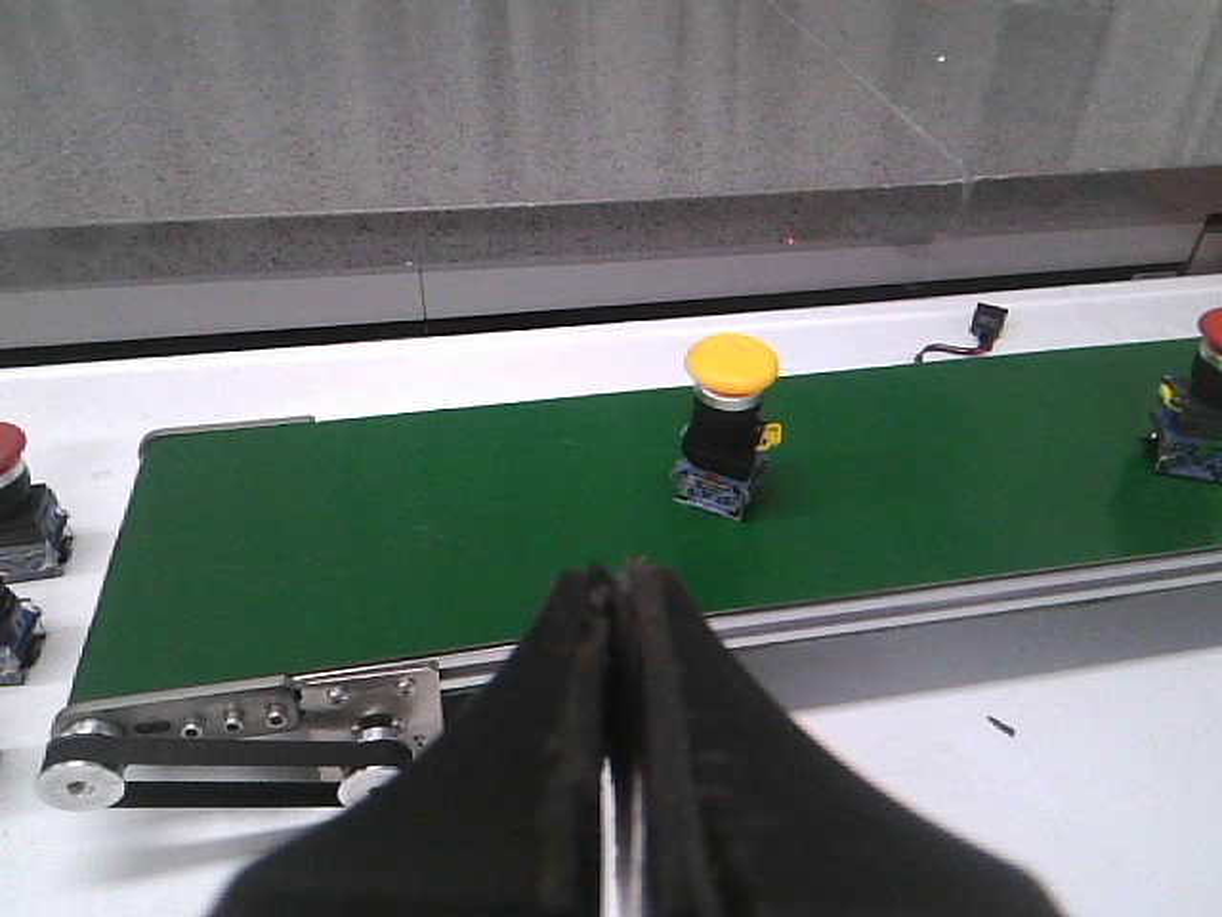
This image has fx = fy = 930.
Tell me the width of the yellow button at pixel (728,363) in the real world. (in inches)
1.4 inches
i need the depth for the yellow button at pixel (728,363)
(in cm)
37.7 centimetres
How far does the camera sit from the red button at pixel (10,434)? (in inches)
17.0 inches
